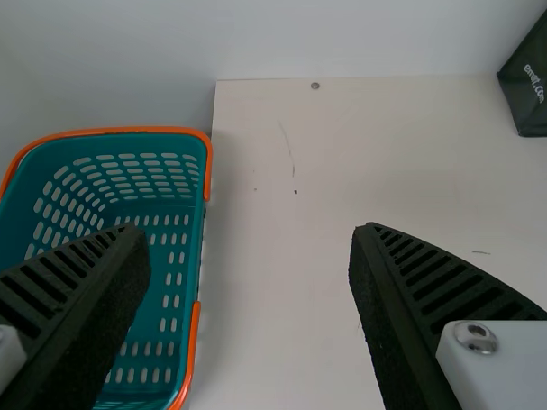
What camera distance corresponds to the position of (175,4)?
0.484 metres

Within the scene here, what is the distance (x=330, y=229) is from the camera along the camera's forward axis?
471mm

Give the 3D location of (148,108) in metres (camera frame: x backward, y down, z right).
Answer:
(-0.656, -0.181, -0.235)

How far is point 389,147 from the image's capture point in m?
0.528

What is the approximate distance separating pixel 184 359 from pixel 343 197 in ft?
0.946

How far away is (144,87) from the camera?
61.2cm

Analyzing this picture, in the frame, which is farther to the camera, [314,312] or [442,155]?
[442,155]

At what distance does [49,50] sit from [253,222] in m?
0.425

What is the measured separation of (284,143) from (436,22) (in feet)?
0.944

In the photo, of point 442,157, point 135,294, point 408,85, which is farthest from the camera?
point 408,85

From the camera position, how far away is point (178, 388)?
0.321 metres

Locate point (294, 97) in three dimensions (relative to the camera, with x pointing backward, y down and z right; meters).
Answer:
(-0.578, -0.177, 0.034)

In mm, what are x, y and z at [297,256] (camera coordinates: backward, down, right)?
(-456, 66, 31)

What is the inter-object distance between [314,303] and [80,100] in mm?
549

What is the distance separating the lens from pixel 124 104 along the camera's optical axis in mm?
647

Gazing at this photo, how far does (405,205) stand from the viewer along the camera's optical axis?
1.587ft

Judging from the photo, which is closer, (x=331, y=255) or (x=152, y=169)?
(x=331, y=255)

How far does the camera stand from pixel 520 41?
0.541 meters

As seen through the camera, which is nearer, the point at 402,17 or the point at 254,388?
the point at 254,388

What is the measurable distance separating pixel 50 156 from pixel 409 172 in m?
0.498

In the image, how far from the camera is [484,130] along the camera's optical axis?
53.9 centimetres

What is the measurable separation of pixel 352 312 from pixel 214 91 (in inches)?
17.15

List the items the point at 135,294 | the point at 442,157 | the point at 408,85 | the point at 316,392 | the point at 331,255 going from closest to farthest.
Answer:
1. the point at 135,294
2. the point at 316,392
3. the point at 331,255
4. the point at 442,157
5. the point at 408,85
